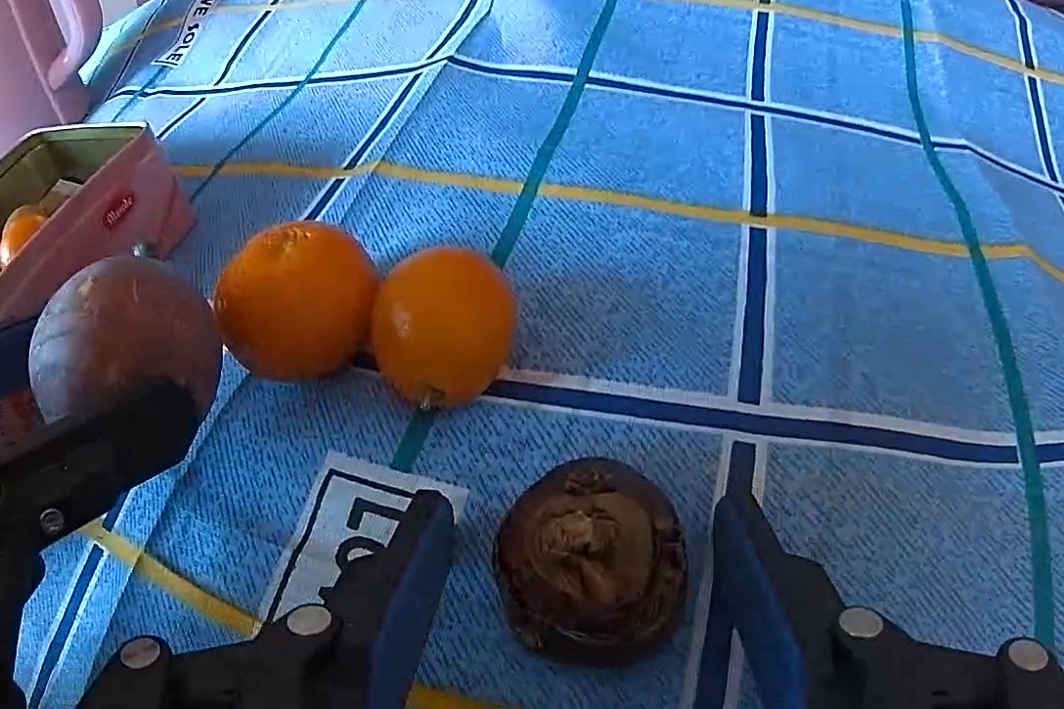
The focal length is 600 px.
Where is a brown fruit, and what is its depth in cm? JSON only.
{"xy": [593, 560], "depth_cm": 9.9}
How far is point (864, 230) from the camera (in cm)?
18.2
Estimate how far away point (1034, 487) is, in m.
0.117
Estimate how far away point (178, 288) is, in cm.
10.5
